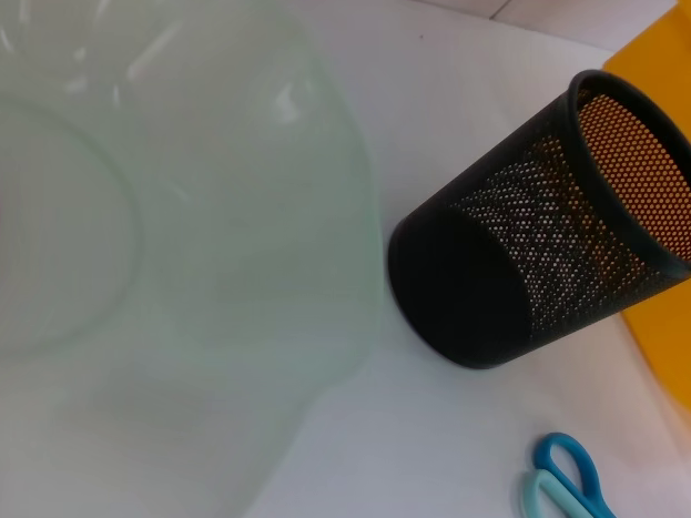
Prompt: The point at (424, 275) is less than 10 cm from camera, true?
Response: no

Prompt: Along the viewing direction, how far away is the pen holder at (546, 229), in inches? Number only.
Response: 9.2

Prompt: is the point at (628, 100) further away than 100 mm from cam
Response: yes

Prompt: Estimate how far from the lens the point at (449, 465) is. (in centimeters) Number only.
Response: 25.9

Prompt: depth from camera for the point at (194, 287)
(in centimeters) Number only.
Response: 23.0

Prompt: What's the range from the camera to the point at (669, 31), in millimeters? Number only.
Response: 329

